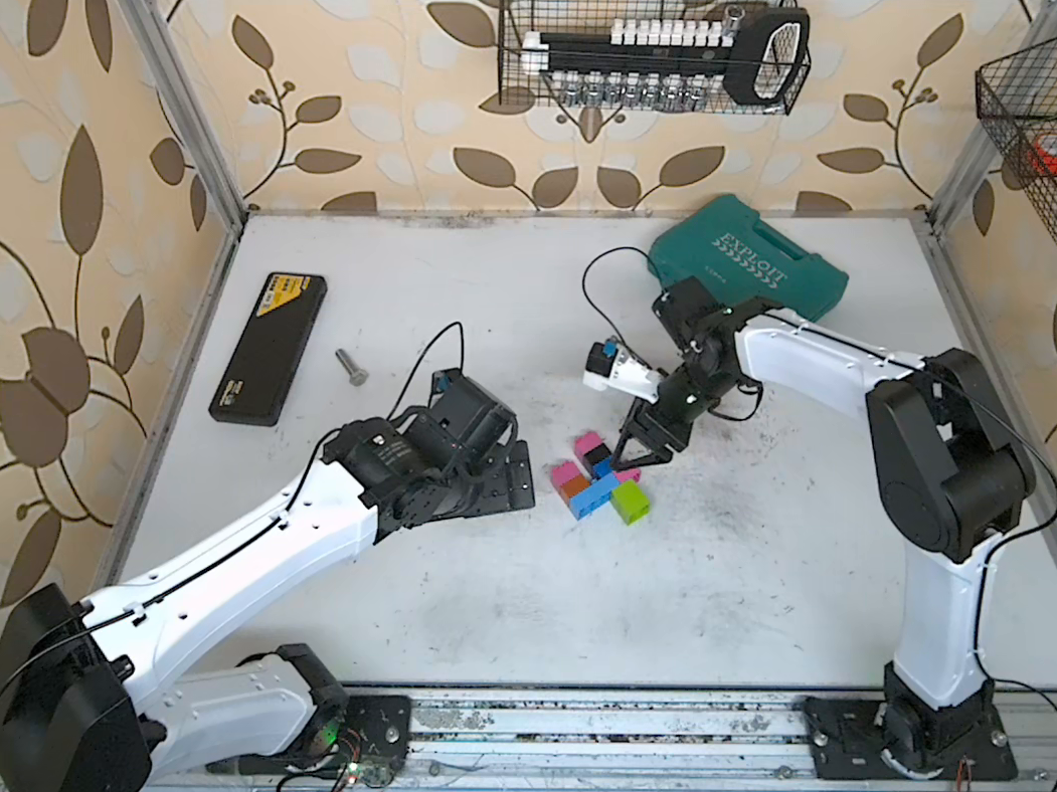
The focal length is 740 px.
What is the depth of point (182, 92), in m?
1.060
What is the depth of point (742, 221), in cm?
116.0
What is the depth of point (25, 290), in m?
0.792
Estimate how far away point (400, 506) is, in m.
0.550
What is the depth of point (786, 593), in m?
0.851
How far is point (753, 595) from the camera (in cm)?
85.0
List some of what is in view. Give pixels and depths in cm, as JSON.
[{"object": "black socket holder tool", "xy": [758, 56], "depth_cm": 85.3}, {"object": "red tape roll", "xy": [1055, 152], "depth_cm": 81.6}, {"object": "aluminium base rail", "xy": [459, 733], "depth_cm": 76.9}]
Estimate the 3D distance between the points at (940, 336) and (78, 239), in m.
1.155
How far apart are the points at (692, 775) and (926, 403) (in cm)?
45.7
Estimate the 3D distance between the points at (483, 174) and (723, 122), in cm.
38.5
